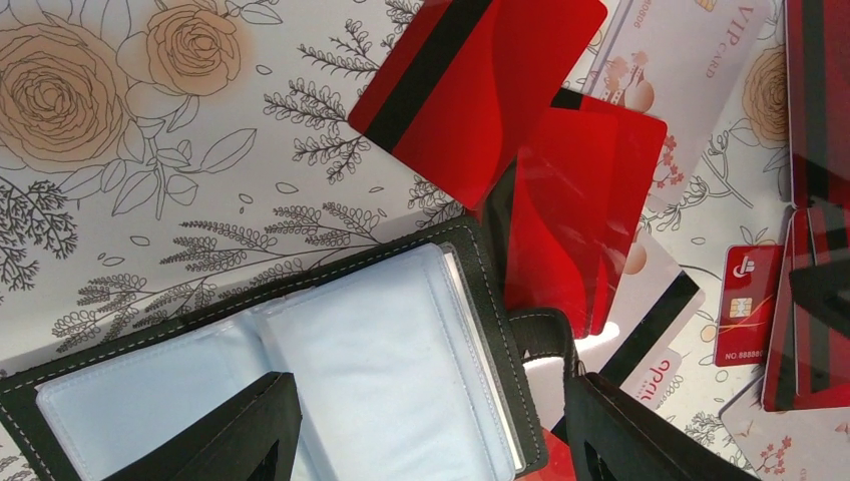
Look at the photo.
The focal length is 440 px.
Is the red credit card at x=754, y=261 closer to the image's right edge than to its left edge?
Yes
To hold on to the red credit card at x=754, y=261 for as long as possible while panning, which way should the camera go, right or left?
Right
